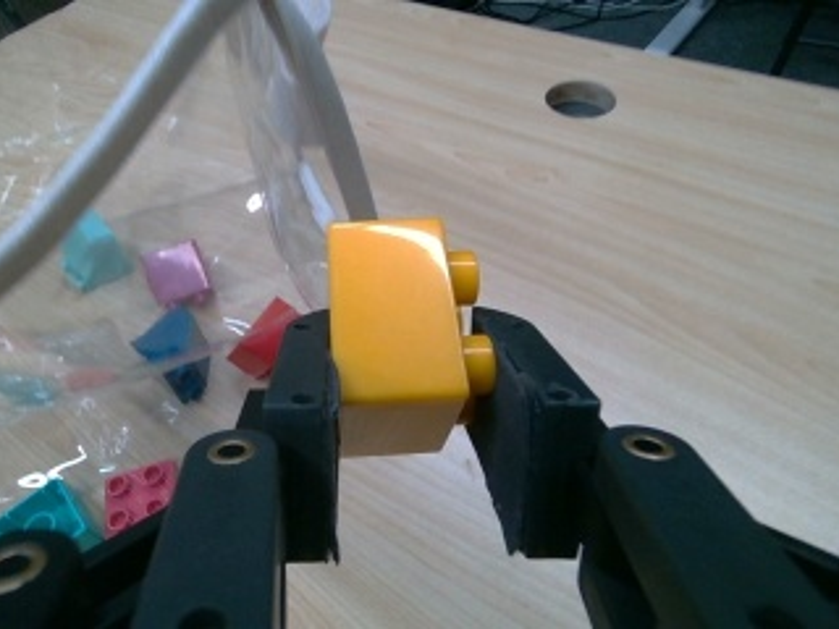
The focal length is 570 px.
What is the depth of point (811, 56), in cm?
151.3
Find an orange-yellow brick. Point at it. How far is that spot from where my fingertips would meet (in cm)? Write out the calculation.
Where the fingertips would meet: at (400, 348), depth ~ 11.2 cm
Orange-yellow brick: at (397, 331), depth ~ 9.0 cm
Forward = object depth - fingertip depth = 9.0 - 11.2 = -2.2 cm
Right of the fingertips ~ -0.2 cm
Down from the fingertips ~ -0.4 cm
Distance = sqrt(forward**2 + right**2 + down**2) = sqrt((-2.2)**2 + (-0.2)**2 + (-0.4)**2) = 2.2 cm
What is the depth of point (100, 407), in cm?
29.2
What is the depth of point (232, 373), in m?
0.296
